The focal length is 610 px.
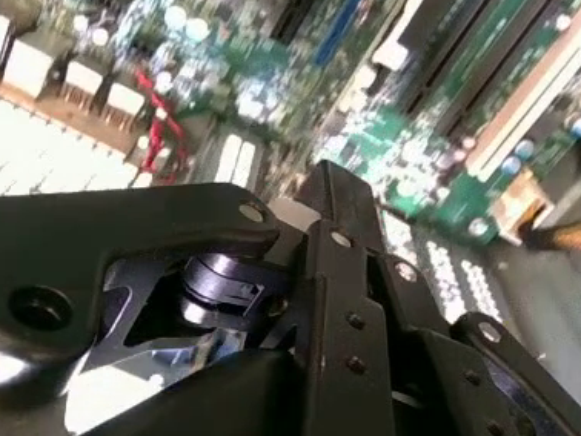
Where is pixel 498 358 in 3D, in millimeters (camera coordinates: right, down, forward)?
(38, 25, 108)

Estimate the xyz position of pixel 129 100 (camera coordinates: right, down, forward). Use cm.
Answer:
(-6.4, -4.7, 24.6)

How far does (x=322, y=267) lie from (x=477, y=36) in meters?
0.174

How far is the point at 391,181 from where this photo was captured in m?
0.276

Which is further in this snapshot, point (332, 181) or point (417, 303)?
point (332, 181)

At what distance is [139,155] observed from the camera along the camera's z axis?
24.2cm

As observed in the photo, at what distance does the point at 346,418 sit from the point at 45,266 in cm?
4.1

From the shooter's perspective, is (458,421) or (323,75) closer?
(458,421)

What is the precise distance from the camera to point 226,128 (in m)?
0.259

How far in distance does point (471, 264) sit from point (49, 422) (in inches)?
9.40

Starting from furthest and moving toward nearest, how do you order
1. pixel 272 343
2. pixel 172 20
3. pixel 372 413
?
pixel 172 20 → pixel 272 343 → pixel 372 413

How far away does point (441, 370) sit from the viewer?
0.292 feet

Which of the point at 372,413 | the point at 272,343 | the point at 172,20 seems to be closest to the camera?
the point at 372,413

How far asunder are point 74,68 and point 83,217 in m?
0.172

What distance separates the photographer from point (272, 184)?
22.7 cm

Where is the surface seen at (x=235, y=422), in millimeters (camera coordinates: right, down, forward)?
(-7, 25, 73)

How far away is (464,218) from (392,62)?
0.404 feet

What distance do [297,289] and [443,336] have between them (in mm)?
25

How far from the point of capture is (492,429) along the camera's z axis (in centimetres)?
8.2

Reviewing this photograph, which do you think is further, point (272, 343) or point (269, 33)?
point (269, 33)

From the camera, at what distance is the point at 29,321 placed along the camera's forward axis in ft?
0.233

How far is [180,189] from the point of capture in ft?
0.354

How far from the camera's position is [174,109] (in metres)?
0.262
